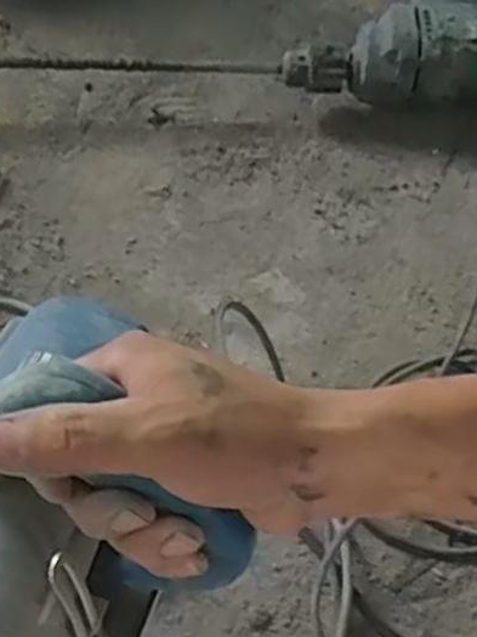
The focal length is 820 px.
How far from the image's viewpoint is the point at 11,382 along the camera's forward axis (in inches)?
13.10

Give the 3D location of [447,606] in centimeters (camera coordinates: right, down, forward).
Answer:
(18.1, 24.8, 68.3)

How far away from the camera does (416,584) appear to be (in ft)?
2.264

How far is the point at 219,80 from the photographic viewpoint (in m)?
1.022

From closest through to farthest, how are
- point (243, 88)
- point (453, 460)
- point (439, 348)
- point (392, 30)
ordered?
point (453, 460), point (439, 348), point (392, 30), point (243, 88)

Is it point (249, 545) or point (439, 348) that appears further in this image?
point (439, 348)

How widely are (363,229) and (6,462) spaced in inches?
26.32

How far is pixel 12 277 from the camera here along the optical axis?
0.862 metres

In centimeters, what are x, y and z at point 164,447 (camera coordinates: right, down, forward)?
(-2.7, 4.8, 30.1)

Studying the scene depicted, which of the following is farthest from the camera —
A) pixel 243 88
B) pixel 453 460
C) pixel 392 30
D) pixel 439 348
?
pixel 243 88

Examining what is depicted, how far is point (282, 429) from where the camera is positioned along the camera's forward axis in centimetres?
31.9

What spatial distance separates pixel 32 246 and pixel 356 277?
1.132 feet

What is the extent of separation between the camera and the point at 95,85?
101.8 cm

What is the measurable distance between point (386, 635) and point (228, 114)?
0.628 meters

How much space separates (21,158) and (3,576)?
2.242 feet

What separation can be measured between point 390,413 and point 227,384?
0.230 ft

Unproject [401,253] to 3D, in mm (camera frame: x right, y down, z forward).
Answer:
(175, -67, 892)

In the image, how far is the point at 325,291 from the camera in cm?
86.6

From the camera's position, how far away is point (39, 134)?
97.2 centimetres

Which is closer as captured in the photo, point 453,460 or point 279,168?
point 453,460

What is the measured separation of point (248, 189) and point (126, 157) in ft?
0.471

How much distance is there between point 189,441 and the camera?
0.993 ft
